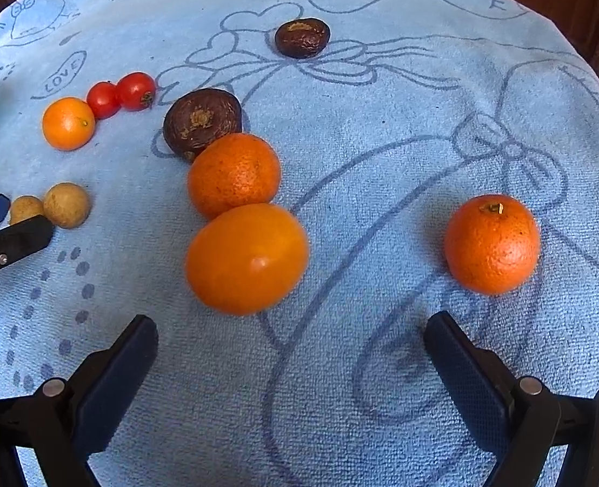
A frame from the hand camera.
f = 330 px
From the camera's viewpoint, the closer of the wrinkled dark fruit at x=202, y=123 and the rougher-skinned orange at x=234, y=176 is the rougher-skinned orange.
Comparing pixel x=454, y=125 and the large smooth orange at x=246, y=258, the more distant object is pixel x=454, y=125.
Pixel x=513, y=133 sits 0.153 meters from the camera.
From the viewpoint of this photo, pixel x=474, y=350 is 0.082 meters away.
Seen from the camera, pixel x=435, y=464 lies at a depth of 0.088 meters.
